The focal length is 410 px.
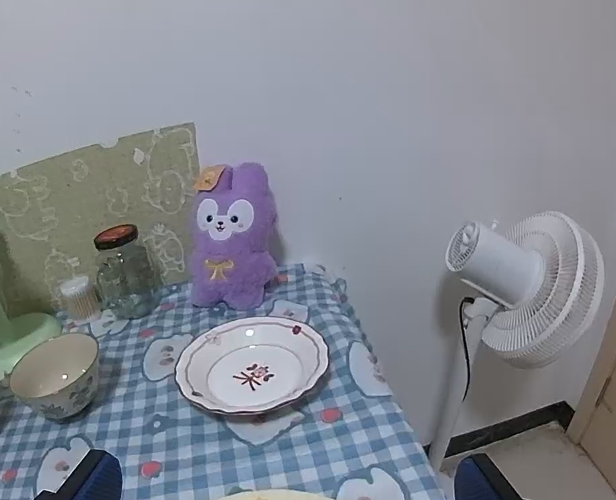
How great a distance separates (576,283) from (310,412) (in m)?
0.452

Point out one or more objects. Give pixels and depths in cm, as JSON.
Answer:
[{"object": "white floor fan", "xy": [524, 287], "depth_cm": 62.0}, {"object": "red flower", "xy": [252, 374], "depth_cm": 46.2}]

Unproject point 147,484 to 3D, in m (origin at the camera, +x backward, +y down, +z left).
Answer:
(-0.321, 0.217, 0.153)

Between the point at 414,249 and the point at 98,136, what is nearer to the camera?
the point at 98,136

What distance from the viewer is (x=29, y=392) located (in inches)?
15.39

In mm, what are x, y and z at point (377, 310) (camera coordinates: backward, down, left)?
(-826, 120, -143)

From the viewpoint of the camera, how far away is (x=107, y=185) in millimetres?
619

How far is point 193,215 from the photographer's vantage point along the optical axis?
626 millimetres

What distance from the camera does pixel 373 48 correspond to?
632mm

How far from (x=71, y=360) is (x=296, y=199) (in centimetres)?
43.8

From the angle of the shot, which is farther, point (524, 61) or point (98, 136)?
point (524, 61)

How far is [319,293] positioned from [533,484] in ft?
3.184

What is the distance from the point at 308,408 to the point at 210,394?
0.111 metres

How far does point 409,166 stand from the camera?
725mm

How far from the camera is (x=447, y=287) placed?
843 mm

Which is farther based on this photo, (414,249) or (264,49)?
(414,249)

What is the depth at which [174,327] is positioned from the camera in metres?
0.578

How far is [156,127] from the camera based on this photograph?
607 mm
